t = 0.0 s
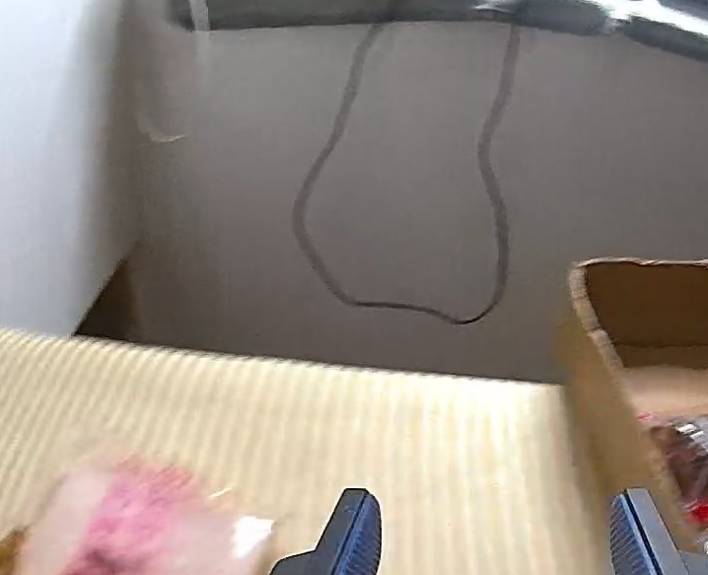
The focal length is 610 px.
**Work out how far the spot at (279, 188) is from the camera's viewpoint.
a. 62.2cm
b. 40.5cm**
a

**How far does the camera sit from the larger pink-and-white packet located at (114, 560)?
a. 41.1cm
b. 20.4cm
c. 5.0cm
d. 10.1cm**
b

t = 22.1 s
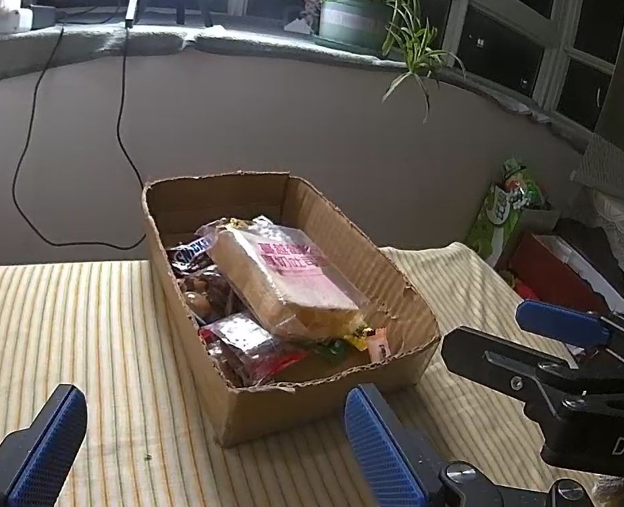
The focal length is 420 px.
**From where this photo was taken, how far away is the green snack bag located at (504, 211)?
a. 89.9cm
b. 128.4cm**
a

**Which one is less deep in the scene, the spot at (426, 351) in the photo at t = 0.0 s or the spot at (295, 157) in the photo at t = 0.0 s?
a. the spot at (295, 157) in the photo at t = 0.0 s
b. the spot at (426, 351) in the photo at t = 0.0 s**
a

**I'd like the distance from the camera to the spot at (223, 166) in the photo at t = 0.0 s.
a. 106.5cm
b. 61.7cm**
b

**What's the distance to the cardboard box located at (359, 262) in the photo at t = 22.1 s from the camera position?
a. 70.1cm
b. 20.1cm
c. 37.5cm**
c

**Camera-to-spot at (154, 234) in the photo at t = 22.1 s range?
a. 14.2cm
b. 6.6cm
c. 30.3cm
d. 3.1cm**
c

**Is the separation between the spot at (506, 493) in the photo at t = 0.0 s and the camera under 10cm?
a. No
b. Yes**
a

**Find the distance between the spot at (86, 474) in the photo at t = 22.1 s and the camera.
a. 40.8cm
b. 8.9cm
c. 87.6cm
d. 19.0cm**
d

